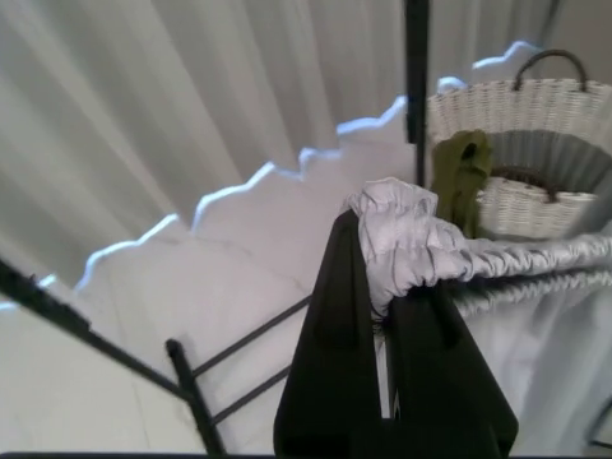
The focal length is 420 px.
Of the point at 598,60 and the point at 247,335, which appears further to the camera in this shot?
the point at 598,60

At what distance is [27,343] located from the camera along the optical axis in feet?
4.293

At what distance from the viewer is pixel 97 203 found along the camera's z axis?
1.320 metres

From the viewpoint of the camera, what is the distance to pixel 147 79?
3.769ft

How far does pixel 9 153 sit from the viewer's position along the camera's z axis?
1123 millimetres

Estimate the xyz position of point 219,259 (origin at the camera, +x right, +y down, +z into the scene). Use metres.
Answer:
(-0.272, 0.097, 1.351)

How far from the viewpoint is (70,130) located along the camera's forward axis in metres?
1.148

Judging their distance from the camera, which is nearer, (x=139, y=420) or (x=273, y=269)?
(x=139, y=420)

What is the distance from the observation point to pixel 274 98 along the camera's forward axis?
1.277 meters

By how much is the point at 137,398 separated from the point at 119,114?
30.10 inches

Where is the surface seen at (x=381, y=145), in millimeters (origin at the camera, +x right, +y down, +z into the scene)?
(286, -311, 1520)

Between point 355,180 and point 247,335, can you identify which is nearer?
point 247,335

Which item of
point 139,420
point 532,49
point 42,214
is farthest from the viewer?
point 532,49

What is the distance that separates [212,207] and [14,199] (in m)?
0.567

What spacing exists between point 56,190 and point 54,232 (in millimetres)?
146

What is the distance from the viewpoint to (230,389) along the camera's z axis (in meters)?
1.081

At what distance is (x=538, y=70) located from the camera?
83.5 cm

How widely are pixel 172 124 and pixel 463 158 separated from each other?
2.916 ft

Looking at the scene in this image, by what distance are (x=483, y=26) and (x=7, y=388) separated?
6.486 feet

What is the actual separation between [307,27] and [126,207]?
2.613ft

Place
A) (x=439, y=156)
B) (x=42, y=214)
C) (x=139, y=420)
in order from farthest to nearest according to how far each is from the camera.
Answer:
1. (x=42, y=214)
2. (x=139, y=420)
3. (x=439, y=156)

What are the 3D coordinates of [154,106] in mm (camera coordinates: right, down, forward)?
(-428, -352, 1207)

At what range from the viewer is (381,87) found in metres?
1.496
